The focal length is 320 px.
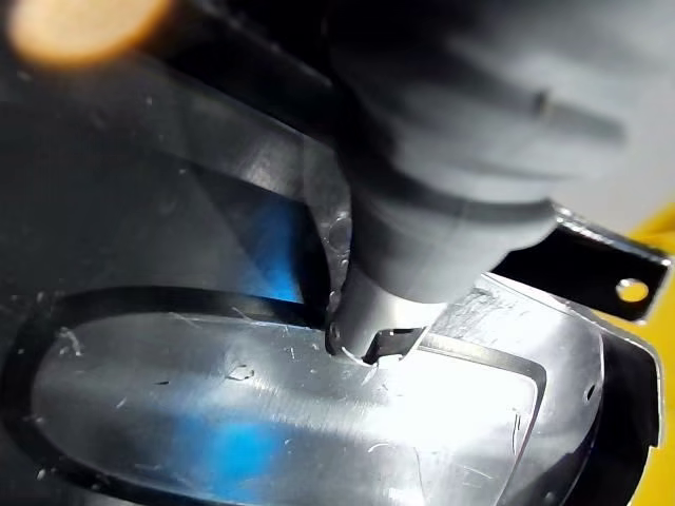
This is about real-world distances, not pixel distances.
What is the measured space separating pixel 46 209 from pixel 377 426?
160 millimetres

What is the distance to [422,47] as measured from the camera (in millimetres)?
48

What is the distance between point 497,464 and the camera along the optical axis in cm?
18.1

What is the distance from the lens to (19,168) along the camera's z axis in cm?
10.4

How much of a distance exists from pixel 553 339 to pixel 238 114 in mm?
181

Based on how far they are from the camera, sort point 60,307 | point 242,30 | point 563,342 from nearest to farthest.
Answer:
point 242,30
point 60,307
point 563,342

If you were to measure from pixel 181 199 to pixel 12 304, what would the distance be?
72mm

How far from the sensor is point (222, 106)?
110 mm

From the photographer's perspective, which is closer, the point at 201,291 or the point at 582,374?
the point at 201,291

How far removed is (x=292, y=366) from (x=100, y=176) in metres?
0.10

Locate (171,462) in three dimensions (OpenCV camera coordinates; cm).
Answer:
(-8.1, 9.2, 14.7)

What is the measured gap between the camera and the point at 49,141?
0.10 metres

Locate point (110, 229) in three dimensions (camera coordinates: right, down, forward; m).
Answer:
(-0.088, -0.012, 0.119)

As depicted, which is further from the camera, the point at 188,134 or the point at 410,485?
the point at 410,485

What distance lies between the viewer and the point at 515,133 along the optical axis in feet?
0.17

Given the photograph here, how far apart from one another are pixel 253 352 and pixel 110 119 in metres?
0.10

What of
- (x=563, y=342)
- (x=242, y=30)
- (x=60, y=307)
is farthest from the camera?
(x=563, y=342)

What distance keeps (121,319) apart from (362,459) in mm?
127

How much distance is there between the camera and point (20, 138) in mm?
101

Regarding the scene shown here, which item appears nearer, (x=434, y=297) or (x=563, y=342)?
(x=434, y=297)

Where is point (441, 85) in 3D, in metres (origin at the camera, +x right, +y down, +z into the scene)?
(0.014, -0.027, 0.049)

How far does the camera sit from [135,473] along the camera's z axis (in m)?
0.14

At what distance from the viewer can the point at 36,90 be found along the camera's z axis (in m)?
0.10
